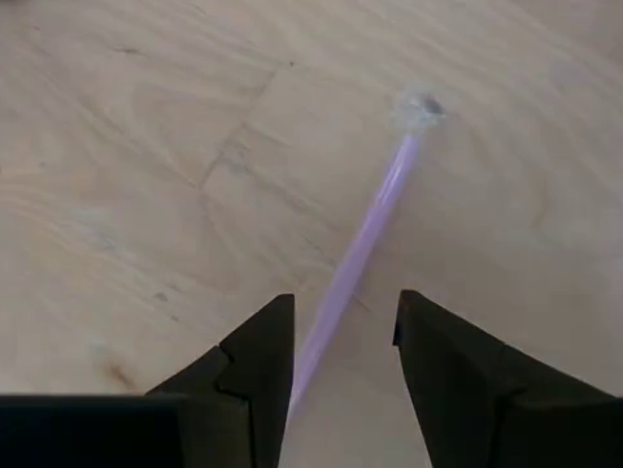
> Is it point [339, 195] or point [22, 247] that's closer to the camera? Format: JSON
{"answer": "point [339, 195]"}
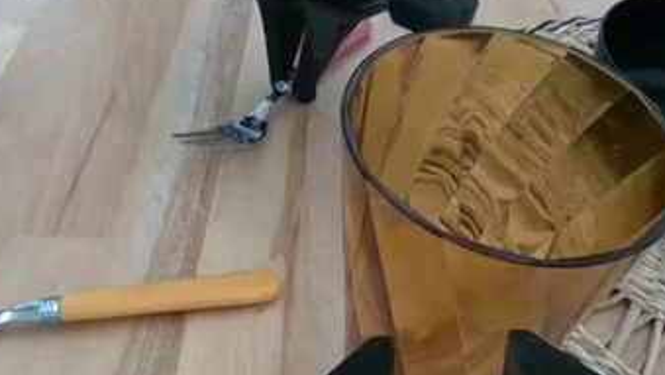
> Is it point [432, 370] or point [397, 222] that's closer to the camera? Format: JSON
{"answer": "point [397, 222]"}
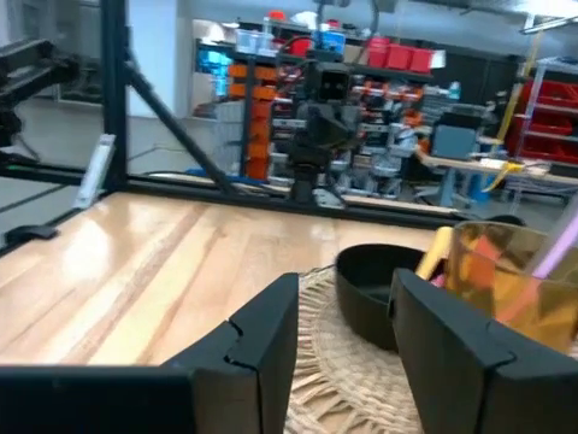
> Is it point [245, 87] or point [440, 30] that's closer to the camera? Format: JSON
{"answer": "point [245, 87]"}
